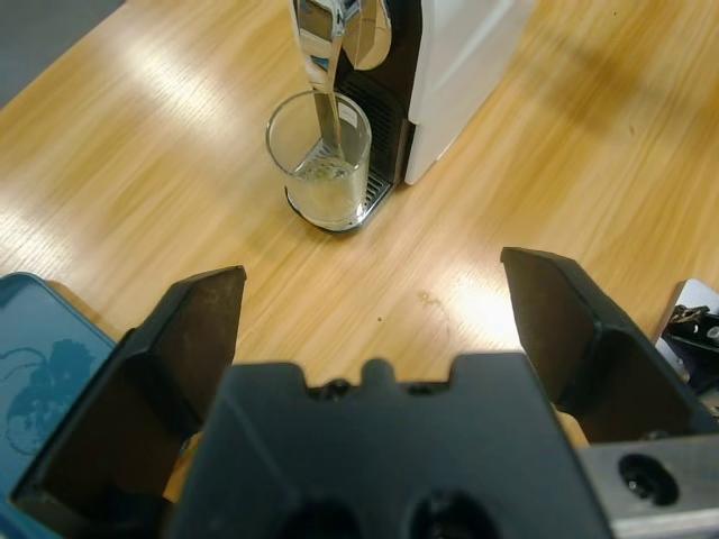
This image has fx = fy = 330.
Operator: Need depth of pixel (615, 387) from the camera. Tell me briefly.
Robot: About 8 cm.
Operator: Which of pixel (628, 429) and pixel (637, 145) is at the front, depth-wise? Tell me briefly.
Robot: Pixel (628, 429), it seems.
Operator: Check if pixel (522, 161) is closer to camera than pixel (422, 372). Yes or no?
Robot: no
Operator: How far from the camera would you say pixel (43, 183) is? Tell me briefly.
Robot: Roughly 33 cm from the viewpoint.
Operator: From the camera, how far is pixel (582, 202)? Tell me briefly.
Robot: Its depth is about 34 cm.
